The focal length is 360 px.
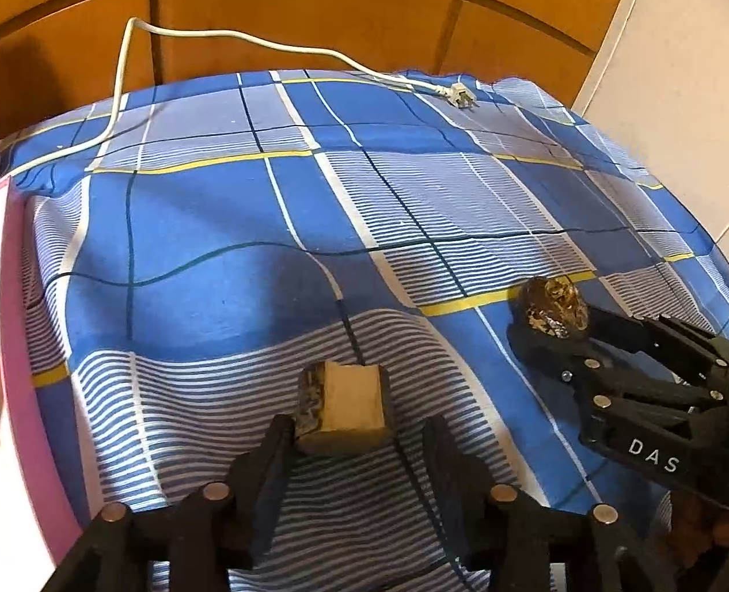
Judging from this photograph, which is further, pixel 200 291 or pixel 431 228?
pixel 431 228

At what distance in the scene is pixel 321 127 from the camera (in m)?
0.280

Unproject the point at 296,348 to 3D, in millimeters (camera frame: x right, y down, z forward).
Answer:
(-28, 22, 146)

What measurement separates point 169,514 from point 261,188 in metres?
0.193

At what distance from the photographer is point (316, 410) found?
10.0cm

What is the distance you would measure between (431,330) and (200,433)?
0.363 ft

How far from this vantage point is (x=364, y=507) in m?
0.107

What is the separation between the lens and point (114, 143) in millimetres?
225

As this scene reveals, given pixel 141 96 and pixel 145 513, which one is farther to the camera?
pixel 141 96

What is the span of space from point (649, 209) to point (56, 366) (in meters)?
0.637

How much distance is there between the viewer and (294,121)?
0.281 m

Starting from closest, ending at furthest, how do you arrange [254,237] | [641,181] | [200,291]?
[200,291] < [254,237] < [641,181]

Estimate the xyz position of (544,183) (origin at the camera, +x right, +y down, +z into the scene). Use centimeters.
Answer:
(17.7, -11.5, 30.7)

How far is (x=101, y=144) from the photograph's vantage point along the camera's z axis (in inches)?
8.75

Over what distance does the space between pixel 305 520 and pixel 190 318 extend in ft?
0.318

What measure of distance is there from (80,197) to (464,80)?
0.539m

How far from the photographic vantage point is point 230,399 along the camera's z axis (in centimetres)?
12.3

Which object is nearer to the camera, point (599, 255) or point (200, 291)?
point (200, 291)

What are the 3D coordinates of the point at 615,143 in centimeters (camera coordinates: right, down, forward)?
(47.6, -30.5, 50.6)

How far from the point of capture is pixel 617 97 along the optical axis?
0.503m

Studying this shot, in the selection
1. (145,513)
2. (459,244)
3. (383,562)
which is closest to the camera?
(145,513)

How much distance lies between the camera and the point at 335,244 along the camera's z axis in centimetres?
19.3

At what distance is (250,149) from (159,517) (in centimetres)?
24.4
